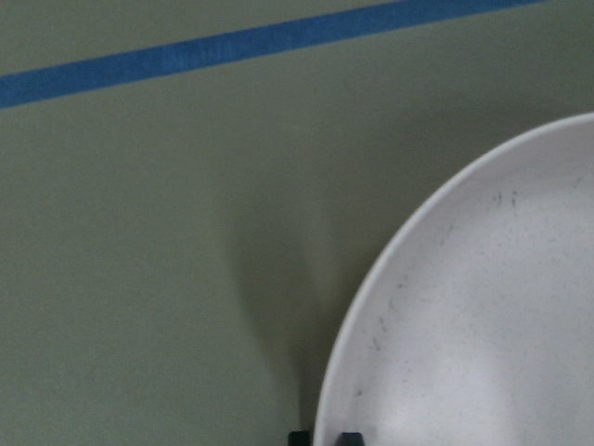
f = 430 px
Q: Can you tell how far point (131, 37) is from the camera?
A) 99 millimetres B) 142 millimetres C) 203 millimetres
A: B) 142 millimetres
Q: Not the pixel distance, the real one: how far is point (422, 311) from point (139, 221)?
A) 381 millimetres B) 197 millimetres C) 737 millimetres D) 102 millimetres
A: D) 102 millimetres
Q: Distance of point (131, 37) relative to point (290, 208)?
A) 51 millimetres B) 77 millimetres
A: B) 77 millimetres
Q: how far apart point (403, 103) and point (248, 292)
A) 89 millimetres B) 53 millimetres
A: A) 89 millimetres
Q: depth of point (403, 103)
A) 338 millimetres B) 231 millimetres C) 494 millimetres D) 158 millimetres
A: D) 158 millimetres
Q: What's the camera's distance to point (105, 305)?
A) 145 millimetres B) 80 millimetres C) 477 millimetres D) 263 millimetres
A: A) 145 millimetres
